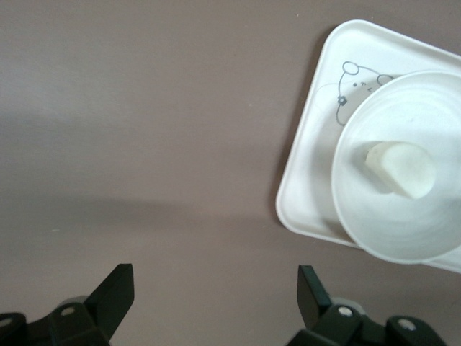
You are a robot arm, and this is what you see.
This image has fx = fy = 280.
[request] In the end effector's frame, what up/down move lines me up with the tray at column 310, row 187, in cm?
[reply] 3.8 up
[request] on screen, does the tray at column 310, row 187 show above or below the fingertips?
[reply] above
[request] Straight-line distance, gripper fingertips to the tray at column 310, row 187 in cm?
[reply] 17.0
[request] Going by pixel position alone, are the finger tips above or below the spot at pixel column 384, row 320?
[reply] above
